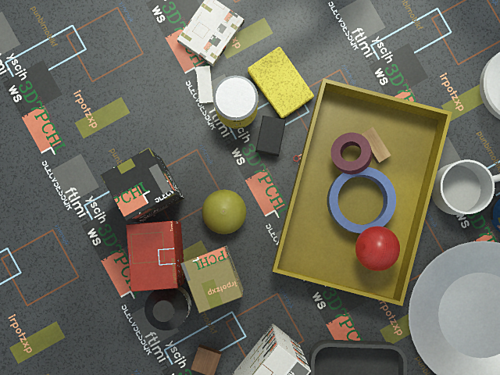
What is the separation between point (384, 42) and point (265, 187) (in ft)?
0.98

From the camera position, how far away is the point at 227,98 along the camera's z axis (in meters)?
1.44

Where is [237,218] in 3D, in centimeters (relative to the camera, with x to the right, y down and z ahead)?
(-1.8, 4.7, 149.3)

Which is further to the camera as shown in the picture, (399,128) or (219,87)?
(399,128)

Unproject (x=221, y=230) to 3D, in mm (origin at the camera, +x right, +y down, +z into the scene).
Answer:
(-43, 65, 1497)

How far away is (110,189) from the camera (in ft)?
4.41

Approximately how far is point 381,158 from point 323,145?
9.5 cm

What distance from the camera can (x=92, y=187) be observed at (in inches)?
61.06

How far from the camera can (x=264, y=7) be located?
1564 millimetres

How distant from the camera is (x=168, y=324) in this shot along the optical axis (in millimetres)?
1426

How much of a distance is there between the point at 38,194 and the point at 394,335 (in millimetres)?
600

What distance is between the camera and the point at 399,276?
1530 mm

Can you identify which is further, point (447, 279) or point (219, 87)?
point (447, 279)

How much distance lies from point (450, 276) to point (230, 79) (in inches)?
18.23

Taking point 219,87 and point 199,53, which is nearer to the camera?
point 219,87

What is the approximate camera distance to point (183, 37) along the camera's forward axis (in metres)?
1.53

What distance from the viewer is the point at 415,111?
1.53 meters
